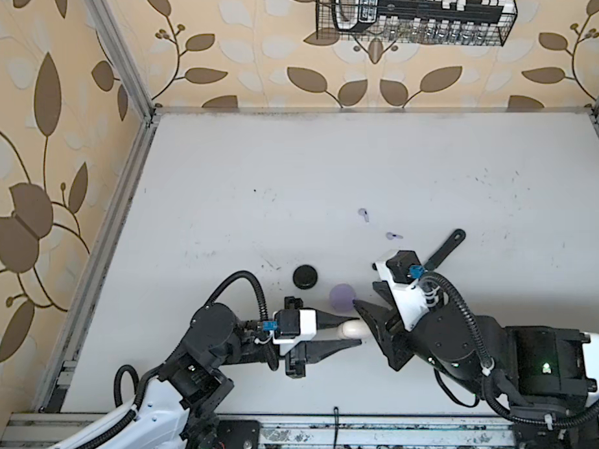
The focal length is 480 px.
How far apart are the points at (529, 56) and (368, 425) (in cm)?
86.2
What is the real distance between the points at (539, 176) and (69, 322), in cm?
104.0
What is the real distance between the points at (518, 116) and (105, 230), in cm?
103.1
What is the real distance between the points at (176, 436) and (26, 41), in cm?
68.2
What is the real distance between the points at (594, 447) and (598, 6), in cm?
84.3
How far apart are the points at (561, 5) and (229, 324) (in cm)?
92.1
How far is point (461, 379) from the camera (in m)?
0.46
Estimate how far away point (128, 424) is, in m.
0.54
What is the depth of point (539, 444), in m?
0.75
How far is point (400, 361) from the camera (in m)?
0.58
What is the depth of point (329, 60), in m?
1.14
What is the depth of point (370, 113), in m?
1.25
